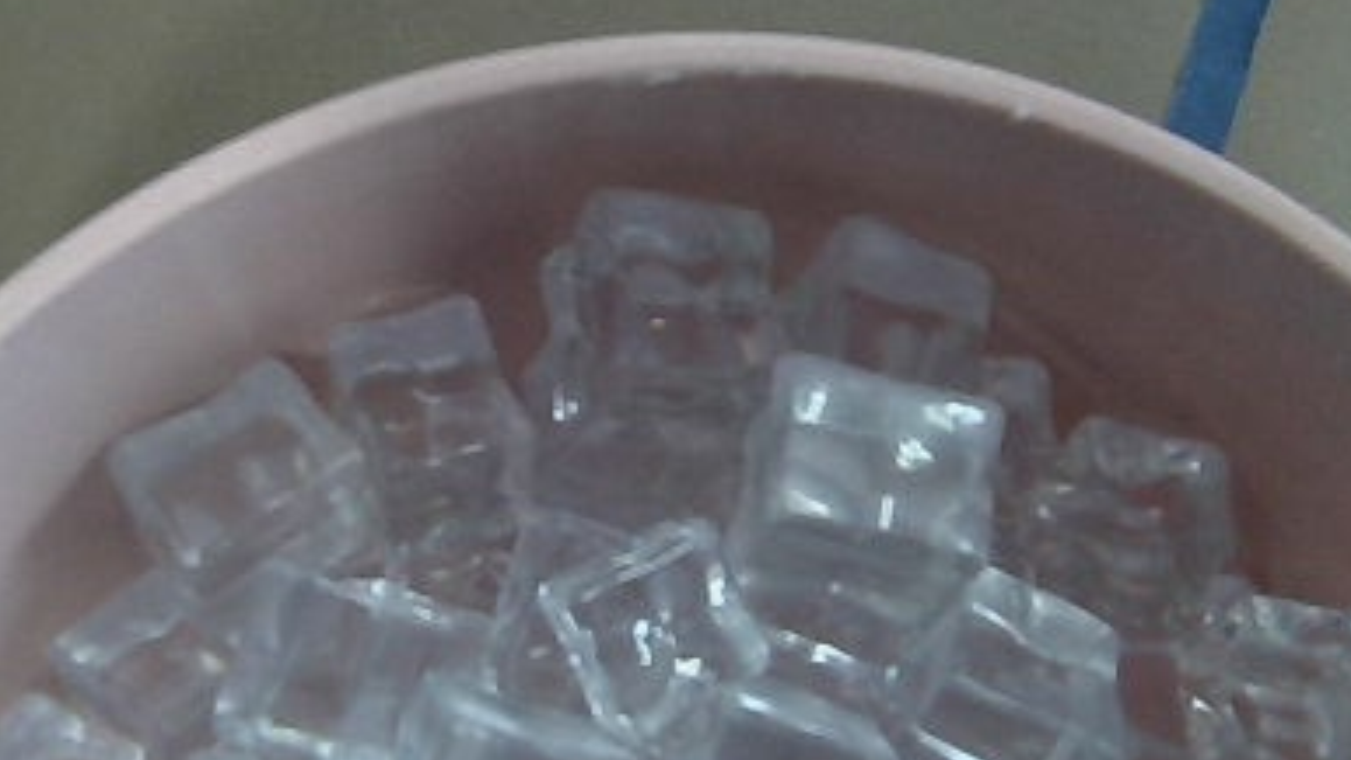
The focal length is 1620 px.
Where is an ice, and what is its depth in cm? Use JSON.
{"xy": [239, 481], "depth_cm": 19.2}
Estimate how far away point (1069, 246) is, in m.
0.169
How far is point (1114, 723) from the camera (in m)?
0.191
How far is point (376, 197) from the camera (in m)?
0.161
